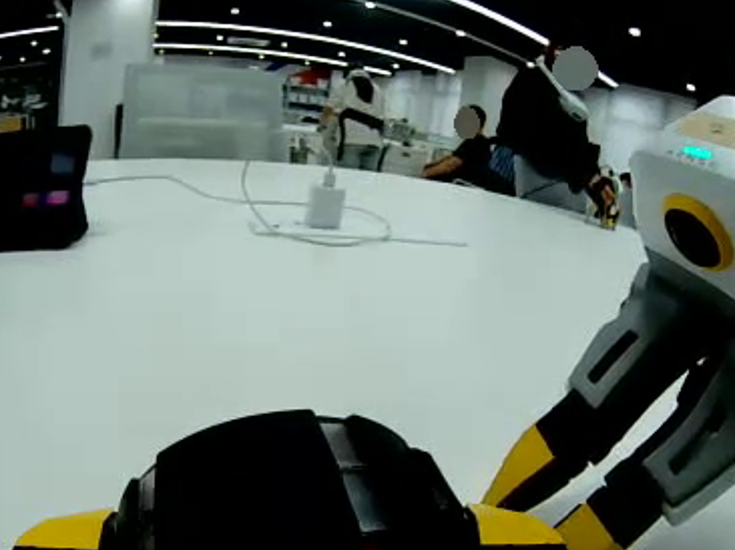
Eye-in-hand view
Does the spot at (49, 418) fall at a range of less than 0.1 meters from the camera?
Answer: no
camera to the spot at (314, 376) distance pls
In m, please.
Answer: about 0.251 meters
